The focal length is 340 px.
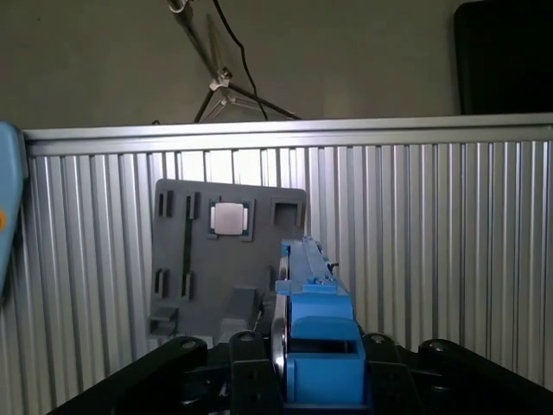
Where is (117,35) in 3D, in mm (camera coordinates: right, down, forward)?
(-585, -633, 1217)

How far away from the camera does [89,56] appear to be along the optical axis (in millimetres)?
1220

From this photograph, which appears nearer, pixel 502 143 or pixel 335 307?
pixel 335 307

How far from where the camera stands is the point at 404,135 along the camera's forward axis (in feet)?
1.54

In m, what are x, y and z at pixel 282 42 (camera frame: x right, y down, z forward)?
(0.015, -0.608, 1.229)

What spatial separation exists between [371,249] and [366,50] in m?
1.01

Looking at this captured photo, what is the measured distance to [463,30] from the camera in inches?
46.15

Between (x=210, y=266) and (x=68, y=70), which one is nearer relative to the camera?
(x=210, y=266)

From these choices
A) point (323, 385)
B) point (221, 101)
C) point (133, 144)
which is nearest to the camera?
point (323, 385)

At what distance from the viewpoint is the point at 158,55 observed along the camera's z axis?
1.22 metres

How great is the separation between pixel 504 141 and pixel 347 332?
0.50m

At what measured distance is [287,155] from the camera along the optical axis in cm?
46.9

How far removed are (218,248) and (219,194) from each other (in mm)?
74

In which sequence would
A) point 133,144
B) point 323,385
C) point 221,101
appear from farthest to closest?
point 221,101 → point 133,144 → point 323,385

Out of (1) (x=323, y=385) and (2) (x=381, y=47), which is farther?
(2) (x=381, y=47)

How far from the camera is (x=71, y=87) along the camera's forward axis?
122.4 centimetres

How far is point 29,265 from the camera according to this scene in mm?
472

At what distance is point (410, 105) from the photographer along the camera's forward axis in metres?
1.25

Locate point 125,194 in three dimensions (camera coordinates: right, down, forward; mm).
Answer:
(-212, -20, 469)

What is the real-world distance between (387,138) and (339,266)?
19.1cm

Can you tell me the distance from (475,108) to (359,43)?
0.47 meters

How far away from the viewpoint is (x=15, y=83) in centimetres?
122.7

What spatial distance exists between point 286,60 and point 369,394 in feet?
4.24
